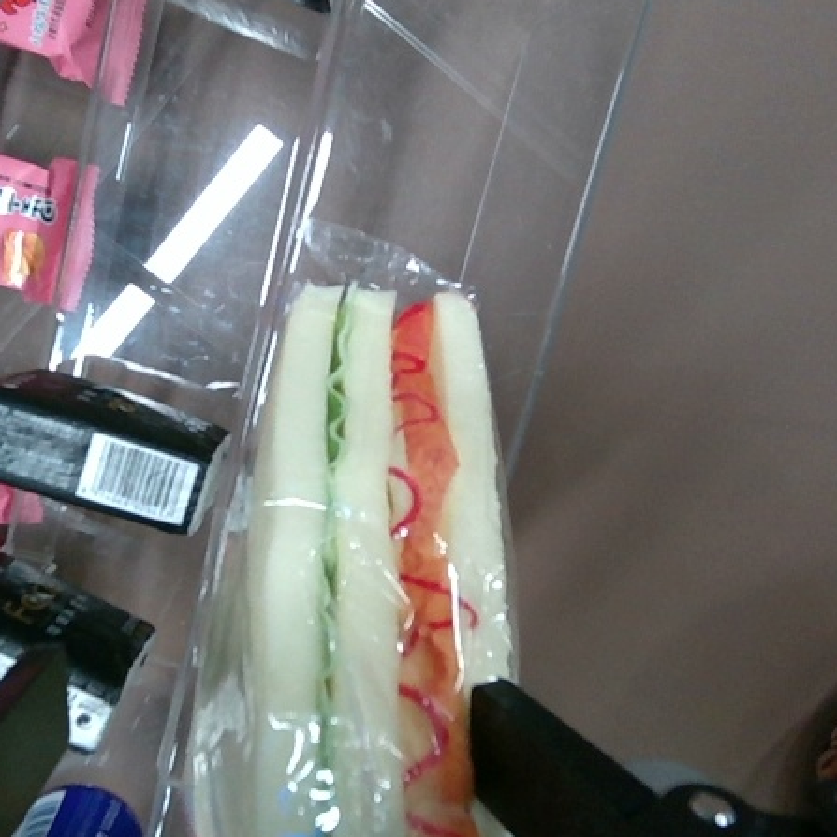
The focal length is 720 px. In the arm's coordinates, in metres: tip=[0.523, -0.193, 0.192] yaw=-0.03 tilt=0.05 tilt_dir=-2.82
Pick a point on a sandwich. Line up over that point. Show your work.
Sandwich: pixel (369, 572)
Going straight down, the gripper lands at: (285, 651)
Offset right in the image: about 0.018 m
Offset up in the image: about 0.023 m
Image right, in the arm's axes = (cos(yaw), sin(yaw)) = (cos(-0.03), sin(-0.03)) = (1.000, -0.030)
Image up, in the arm's axes = (-sin(yaw), cos(yaw)) = (0.030, 1.000)
Move = offset right * image right + offset up * image up = 0.018 * (1.000, -0.030) + 0.023 * (0.030, 1.000) = (0.019, 0.022) m
New position = tip + move = (0.523, -0.193) + (0.019, 0.022) = (0.542, -0.171) m
Distance to move = sqrt(0.019^2 + 0.022^2) = 0.029 m
Lined up already (within 0.02 m)? 0.029 >= 0.02, so no
